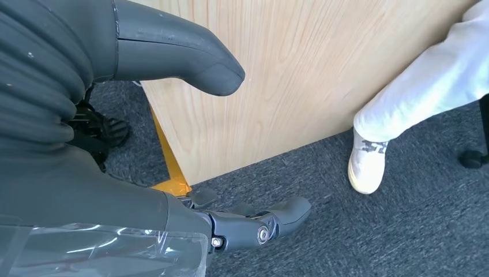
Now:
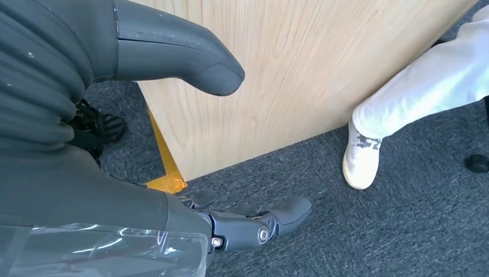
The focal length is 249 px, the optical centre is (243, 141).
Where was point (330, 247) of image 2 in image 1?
[335, 253]
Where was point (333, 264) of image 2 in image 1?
[338, 270]
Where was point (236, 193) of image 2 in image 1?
[240, 197]
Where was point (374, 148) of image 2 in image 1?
[380, 152]
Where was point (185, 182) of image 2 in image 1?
[190, 186]
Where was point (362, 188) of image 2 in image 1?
[368, 193]
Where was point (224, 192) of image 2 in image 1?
[228, 196]
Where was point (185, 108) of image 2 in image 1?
[190, 113]
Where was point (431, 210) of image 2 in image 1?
[439, 215]
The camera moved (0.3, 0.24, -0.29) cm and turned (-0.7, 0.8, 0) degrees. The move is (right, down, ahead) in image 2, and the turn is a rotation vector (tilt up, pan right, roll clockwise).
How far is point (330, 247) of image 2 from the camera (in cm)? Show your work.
Same point in image 1: (335, 253)
Lens distortion: small
Without the rotation = (335, 253) rotated by (0.7, -0.8, 0) degrees = (331, 249)
Parallax in y = 249 - 247 = 2 px, too small to triangulate
Estimated depth: about 66.7 cm
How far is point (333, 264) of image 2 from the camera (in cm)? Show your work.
Same point in image 1: (338, 270)
Lens distortion: small
Without the rotation = (338, 270) rotated by (0.7, -0.8, 0) degrees = (333, 266)
Parallax in y = 266 - 264 = 2 px, too small to triangulate
Estimated depth: about 65.2 cm
